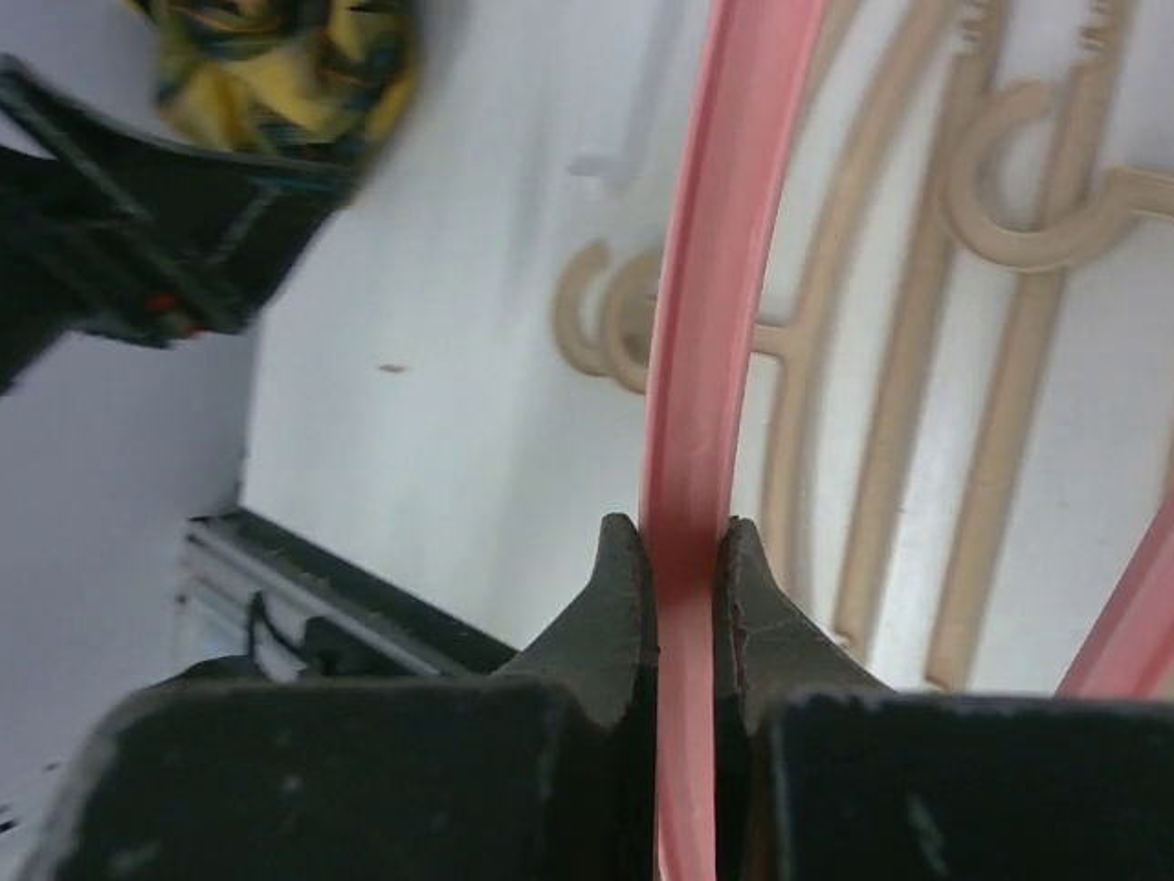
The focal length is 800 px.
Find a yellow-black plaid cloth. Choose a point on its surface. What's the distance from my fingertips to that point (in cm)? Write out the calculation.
Where the fingertips would meet: at (690, 532), depth ≈ 15.0 cm
Yellow-black plaid cloth: at (283, 72), depth ≈ 48.3 cm
Ahead = object depth - fingertip depth = 48.3 - 15.0 = 33.3 cm
Right of the fingertips ≈ -25.3 cm
Down from the fingertips ≈ -24.4 cm
Distance = √(ahead² + right² + down²) = √(33.3² + (-25.3)² + (-24.4)²) = 48.4 cm
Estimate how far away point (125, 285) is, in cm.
27.5
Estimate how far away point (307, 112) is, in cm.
50.0
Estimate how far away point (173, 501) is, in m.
0.714
